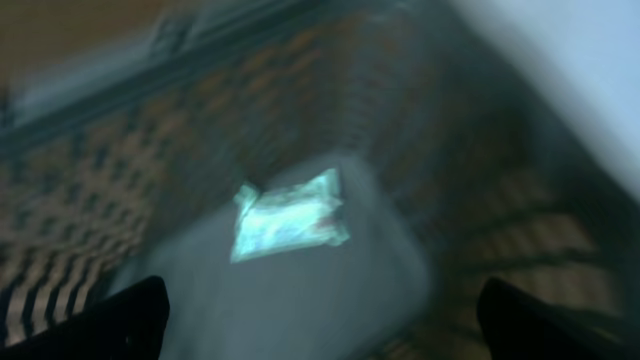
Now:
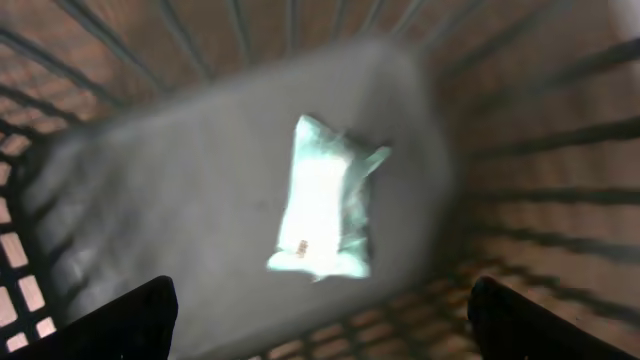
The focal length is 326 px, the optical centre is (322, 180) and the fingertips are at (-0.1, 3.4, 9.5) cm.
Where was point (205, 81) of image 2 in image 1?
[212, 210]
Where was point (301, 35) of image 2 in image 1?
[278, 164]
